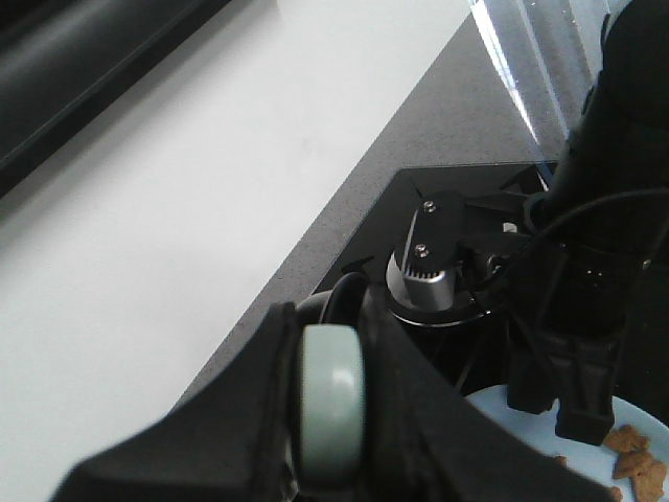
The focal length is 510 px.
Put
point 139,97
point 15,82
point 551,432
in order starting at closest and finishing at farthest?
point 551,432, point 15,82, point 139,97

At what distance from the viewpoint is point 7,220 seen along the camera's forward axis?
1.613 ft

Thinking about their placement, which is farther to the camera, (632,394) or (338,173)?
(338,173)

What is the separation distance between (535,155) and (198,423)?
0.49 meters

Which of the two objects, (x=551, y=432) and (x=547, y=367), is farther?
(x=551, y=432)

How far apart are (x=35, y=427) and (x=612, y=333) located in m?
0.53

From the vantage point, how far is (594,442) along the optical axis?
0.848 ft

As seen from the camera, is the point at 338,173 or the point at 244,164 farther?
the point at 338,173

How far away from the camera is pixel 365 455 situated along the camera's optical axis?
0.311ft

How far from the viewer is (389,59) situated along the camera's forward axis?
86.1cm

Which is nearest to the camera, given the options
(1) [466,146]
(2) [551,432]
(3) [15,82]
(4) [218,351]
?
(2) [551,432]

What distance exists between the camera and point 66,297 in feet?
1.75

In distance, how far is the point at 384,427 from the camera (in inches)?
3.37

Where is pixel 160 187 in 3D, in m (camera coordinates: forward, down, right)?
(0.595, -0.046, -0.202)

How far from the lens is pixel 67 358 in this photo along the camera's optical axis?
21.15 inches

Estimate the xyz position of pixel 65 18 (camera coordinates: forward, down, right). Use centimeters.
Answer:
(43.3, -17.5, -22.6)

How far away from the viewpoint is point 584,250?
0.25 metres

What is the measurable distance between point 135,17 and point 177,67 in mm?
126

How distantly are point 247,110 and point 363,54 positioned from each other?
248 mm

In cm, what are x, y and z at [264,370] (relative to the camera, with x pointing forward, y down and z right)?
(8.8, 2.4, -1.2)

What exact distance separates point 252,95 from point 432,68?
410mm

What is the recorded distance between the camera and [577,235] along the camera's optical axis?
24.5 cm

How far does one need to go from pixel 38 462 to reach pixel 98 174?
0.30 meters
